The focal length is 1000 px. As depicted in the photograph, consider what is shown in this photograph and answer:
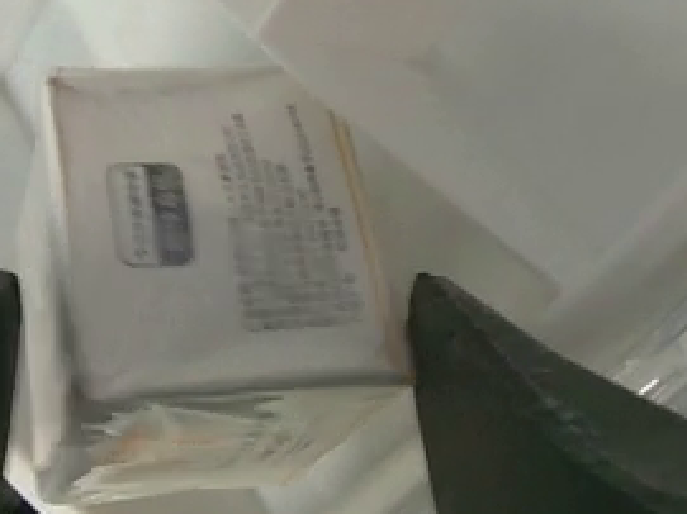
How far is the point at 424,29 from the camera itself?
173 mm

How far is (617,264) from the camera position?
0.440 feet

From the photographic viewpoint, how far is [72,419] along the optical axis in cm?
13.0

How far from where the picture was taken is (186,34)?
22.7cm

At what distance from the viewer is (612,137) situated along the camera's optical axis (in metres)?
0.168

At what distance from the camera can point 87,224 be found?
138 millimetres

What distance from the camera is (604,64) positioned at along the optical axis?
0.167 meters

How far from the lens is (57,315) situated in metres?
0.134

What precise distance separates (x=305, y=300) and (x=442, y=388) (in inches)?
0.89

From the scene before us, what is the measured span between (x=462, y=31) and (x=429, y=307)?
0.061m

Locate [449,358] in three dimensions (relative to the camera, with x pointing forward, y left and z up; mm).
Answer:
(129, -13, -13)

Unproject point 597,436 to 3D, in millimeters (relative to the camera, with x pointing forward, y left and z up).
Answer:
(91, -22, -15)

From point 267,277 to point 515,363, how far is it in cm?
4.4

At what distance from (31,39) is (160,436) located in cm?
15.3
